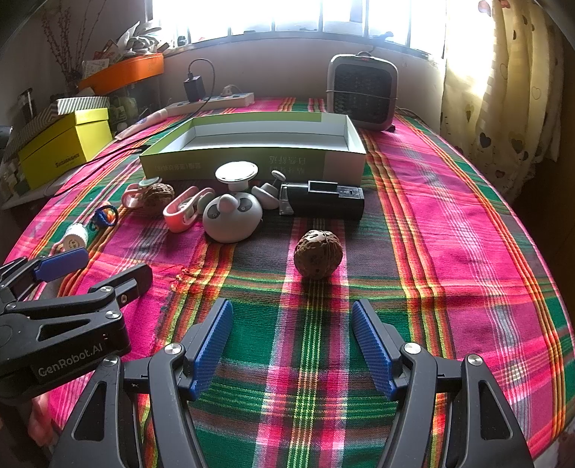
estimated depth of the surface at 397,280 (cm): 13.6
the surface at 333,166 z-depth (cm): 20.5
depth reading for the surface at 478,324 (cm): 10.4
the surface at 410,91 range from camera (cm): 54.9
depth to the surface at 148,153 (cm): 22.5
